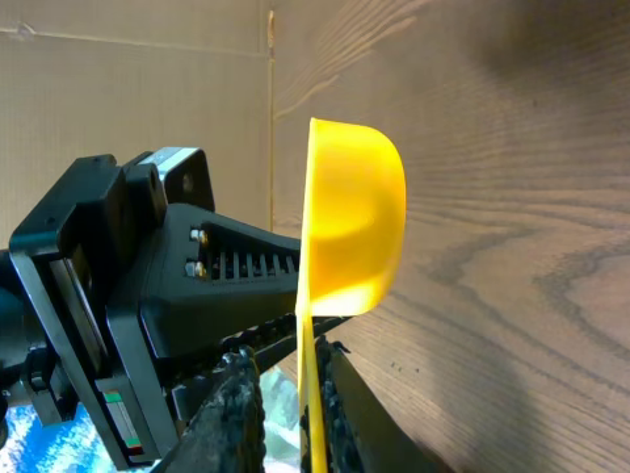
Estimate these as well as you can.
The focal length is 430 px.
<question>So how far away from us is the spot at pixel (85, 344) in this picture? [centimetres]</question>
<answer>11.4</answer>
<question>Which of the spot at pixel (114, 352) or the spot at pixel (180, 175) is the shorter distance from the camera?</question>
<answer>spot at pixel (114, 352)</answer>
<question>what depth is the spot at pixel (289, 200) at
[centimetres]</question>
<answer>71.2</answer>
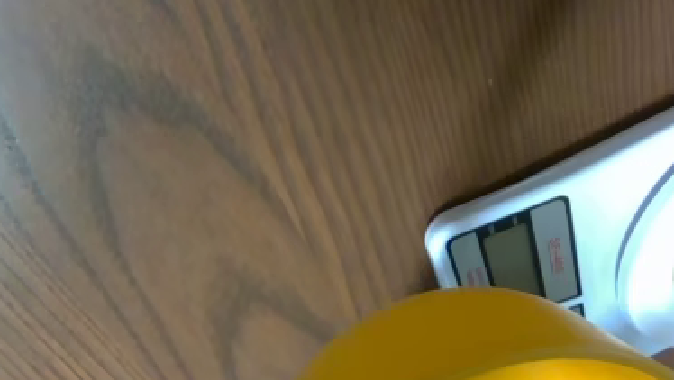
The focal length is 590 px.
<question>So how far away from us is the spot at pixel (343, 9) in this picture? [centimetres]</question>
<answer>21.2</answer>
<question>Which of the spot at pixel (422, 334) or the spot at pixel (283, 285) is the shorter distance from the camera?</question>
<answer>spot at pixel (422, 334)</answer>
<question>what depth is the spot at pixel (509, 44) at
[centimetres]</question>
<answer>23.9</answer>
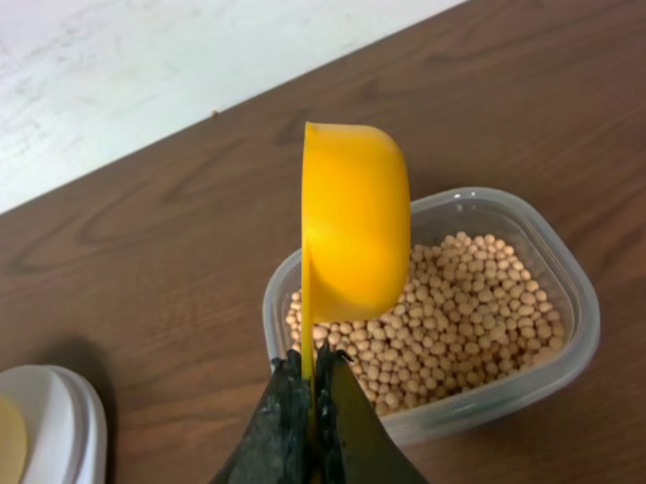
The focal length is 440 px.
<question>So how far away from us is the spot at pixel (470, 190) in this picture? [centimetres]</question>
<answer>25.2</answer>
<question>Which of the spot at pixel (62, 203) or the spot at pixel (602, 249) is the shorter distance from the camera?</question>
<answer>spot at pixel (602, 249)</answer>
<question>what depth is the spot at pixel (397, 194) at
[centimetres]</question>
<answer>10.6</answer>
